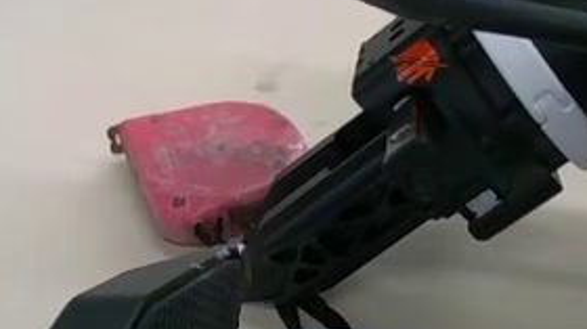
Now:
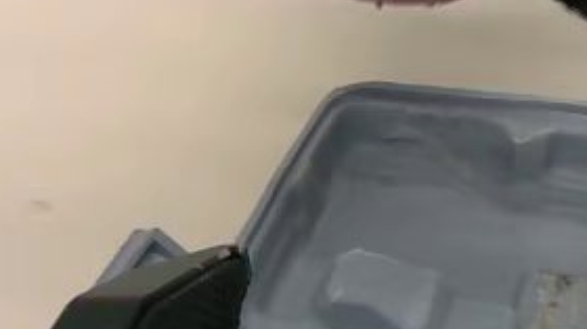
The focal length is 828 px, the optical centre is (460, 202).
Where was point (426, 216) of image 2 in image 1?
out of view
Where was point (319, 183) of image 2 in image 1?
out of view
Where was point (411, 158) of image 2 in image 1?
out of view
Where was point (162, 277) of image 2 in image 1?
on the gripper
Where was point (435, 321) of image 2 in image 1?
out of view
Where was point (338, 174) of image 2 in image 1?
out of view
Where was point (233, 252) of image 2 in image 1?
on the gripper
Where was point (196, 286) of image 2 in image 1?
on the gripper
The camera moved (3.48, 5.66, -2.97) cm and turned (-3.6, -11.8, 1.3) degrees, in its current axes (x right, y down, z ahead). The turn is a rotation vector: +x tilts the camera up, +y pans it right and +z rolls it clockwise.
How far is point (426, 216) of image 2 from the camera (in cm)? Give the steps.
In image 1: out of view, so can't triangulate
Estimated depth ≈ 23.7 cm
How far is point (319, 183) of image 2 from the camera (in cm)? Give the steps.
In image 1: out of view, so can't triangulate
Estimated depth ≈ 23.7 cm
